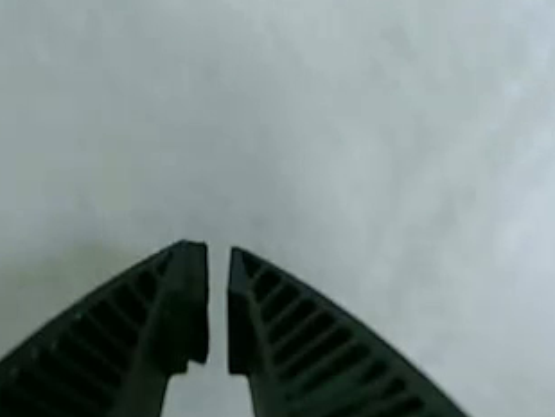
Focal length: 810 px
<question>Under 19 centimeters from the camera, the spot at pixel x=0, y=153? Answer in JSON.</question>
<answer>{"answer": true}</answer>
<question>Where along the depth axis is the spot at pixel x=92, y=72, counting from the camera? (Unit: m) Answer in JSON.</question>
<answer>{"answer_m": 0.141}</answer>
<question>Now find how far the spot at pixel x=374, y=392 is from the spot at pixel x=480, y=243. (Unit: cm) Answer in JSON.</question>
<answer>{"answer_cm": 4.9}</answer>
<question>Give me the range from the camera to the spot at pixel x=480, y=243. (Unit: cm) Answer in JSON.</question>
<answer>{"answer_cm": 13.7}</answer>
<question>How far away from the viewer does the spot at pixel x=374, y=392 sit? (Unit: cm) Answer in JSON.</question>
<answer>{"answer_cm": 9.7}</answer>
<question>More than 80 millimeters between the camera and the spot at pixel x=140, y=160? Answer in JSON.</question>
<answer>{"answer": true}</answer>
